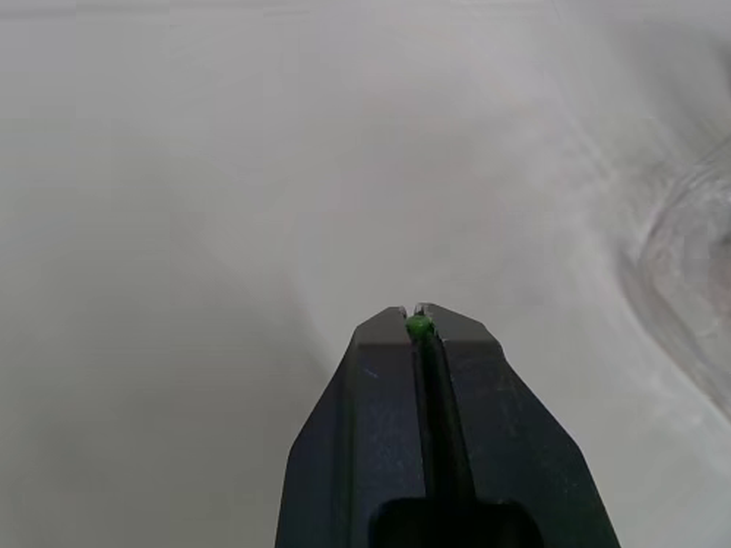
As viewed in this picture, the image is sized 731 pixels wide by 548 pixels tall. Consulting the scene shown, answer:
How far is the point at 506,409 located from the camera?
0.07 meters

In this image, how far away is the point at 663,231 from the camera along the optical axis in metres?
0.28

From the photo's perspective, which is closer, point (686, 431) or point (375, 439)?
point (375, 439)

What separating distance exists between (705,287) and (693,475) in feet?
0.33

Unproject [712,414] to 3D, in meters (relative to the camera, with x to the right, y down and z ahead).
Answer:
(0.144, 0.058, 0.238)

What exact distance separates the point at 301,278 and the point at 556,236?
122 mm

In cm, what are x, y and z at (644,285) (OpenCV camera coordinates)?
(12.3, 0.5, 25.5)

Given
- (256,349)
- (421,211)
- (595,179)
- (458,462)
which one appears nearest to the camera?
(458,462)

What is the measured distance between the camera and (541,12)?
330mm

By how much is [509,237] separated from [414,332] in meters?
0.15

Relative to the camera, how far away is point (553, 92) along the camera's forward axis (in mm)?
294

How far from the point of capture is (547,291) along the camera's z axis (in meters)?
0.22

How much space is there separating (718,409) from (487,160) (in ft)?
0.47

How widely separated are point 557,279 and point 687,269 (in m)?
0.09

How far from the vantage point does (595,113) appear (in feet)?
1.00

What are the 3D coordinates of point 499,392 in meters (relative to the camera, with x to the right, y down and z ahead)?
(0.016, 0.014, 0.069)

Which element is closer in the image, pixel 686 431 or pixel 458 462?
pixel 458 462

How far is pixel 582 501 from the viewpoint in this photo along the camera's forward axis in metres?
0.06

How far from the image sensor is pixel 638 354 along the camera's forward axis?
0.763ft

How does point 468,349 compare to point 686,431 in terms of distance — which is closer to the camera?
point 468,349

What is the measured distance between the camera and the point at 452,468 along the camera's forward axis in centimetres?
6.2

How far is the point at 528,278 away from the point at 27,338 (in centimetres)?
16.7

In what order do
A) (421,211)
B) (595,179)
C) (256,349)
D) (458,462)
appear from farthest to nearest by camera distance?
1. (595,179)
2. (421,211)
3. (256,349)
4. (458,462)
